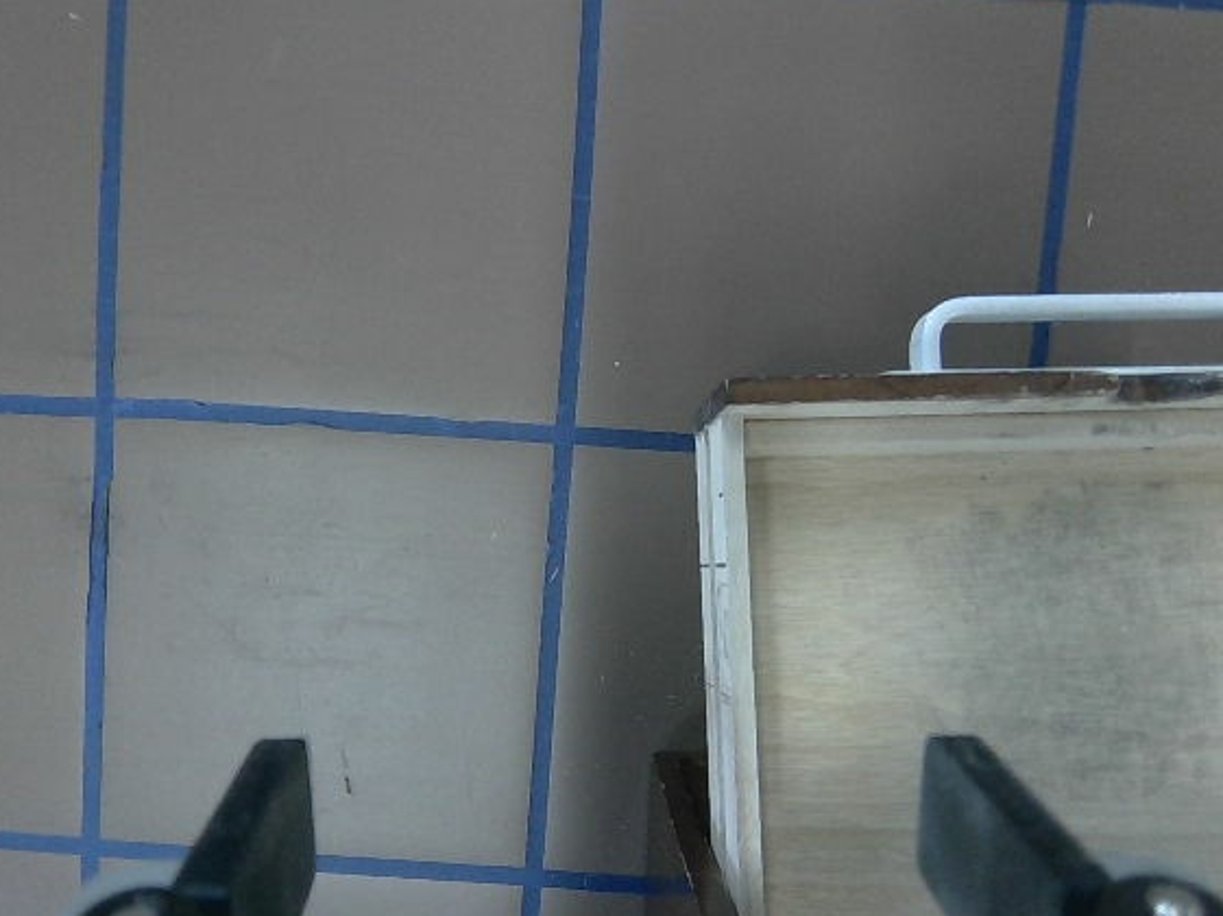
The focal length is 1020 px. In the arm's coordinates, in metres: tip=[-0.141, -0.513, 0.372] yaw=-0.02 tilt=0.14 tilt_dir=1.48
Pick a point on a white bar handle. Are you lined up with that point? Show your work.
White bar handle: pixel (1187, 304)
Going straight down, the gripper lands at: (575, 523)
Gap right in the image ≈ 0.235 m
Gap up in the image ≈ 0.095 m
Image right, in the arm's axes = (cos(yaw), sin(yaw)) = (cos(-0.02), sin(-0.02)) = (1.000, -0.020)
Image up, in the arm's axes = (-sin(yaw), cos(yaw)) = (0.020, 1.000)
Move = gap right × image right + gap up × image up = 0.235 × (1.000, -0.020) + 0.095 × (0.020, 1.000) = (0.237, 0.090) m
Goal = tip + move = (-0.141, -0.513) + (0.237, 0.090) = (0.096, -0.423) m
Distance to move = √(0.237² + 0.090²) = 0.254 m
Lined up (within 0.02 m)? 0.254 ≥ 0.02, so no
